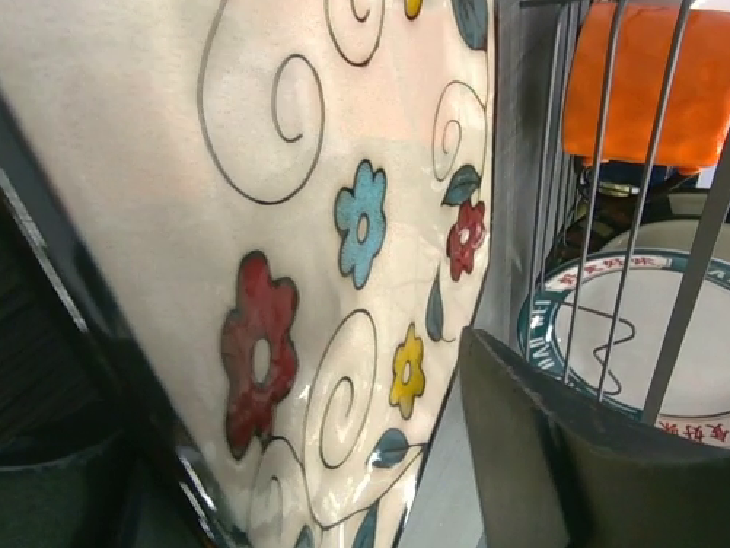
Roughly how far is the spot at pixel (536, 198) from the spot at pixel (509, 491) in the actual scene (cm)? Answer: approx. 32.7 centimetres
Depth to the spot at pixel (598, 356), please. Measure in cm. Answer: approx. 45.0 centimetres
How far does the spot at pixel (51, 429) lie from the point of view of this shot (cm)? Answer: approx. 7.7 centimetres
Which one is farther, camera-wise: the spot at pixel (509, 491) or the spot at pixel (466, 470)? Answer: the spot at pixel (466, 470)
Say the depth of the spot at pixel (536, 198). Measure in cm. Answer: approx. 39.9 centimetres
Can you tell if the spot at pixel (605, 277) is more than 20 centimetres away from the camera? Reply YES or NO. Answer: YES
